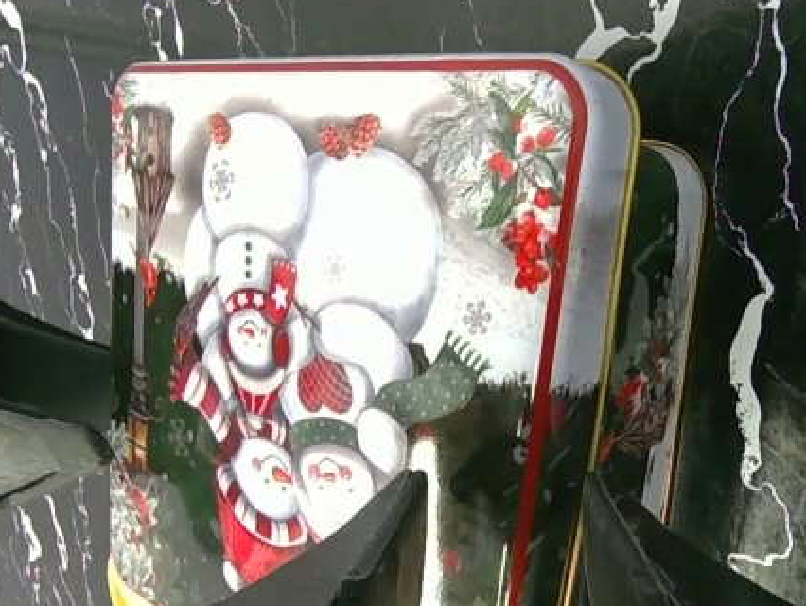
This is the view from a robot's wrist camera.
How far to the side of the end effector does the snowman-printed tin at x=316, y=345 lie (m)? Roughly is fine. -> 0.04 meters to the left
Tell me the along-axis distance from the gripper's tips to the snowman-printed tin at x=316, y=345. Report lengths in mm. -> 39 millimeters
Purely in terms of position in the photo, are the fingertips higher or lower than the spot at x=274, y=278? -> lower
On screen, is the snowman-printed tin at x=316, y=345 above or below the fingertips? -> above
